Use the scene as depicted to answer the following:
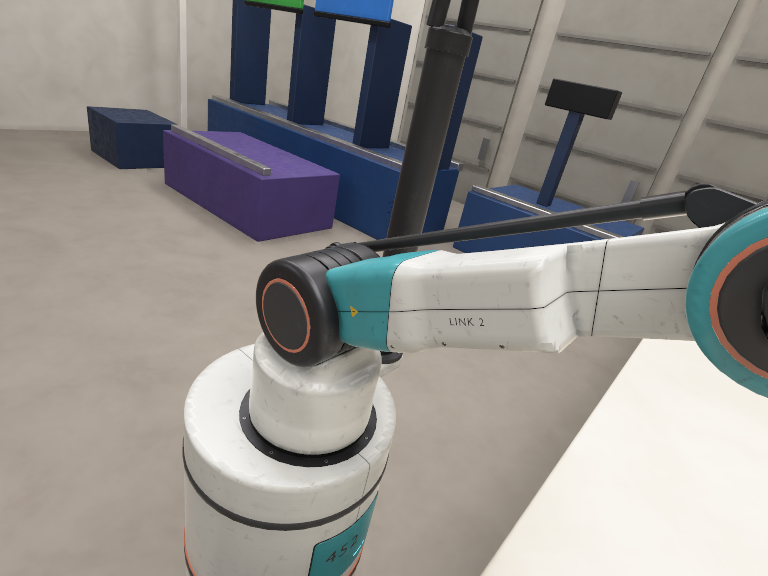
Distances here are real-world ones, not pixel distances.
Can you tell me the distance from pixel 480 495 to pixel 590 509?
1.025 m

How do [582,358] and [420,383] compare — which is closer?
[420,383]

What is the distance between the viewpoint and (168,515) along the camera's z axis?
1.413m

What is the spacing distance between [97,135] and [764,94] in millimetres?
6110

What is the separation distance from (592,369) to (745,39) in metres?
3.223

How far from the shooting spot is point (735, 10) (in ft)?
12.084

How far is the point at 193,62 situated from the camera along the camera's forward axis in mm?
5908

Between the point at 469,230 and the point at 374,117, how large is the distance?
13.108 feet

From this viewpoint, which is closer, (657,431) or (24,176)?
(657,431)

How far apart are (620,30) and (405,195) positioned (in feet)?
15.703

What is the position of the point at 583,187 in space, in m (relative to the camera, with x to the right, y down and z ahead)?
(2.138, -1.077, 4.720)

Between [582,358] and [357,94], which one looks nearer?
[582,358]

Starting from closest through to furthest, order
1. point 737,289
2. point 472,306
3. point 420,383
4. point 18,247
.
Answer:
point 737,289
point 472,306
point 420,383
point 18,247

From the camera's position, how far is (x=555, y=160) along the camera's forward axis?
3570 millimetres

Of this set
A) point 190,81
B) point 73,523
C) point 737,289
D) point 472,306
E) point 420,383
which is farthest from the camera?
point 190,81

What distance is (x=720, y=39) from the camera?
12.362 ft

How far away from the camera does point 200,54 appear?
5930 mm

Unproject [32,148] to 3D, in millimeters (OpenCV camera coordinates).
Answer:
(-3491, -1385, 4374)

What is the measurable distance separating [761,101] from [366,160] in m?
3.334

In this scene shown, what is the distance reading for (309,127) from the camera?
4711 mm

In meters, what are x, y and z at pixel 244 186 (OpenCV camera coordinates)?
(-1.062, -0.772, 3.352)

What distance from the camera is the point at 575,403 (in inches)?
92.95

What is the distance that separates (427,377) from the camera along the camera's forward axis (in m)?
2.314
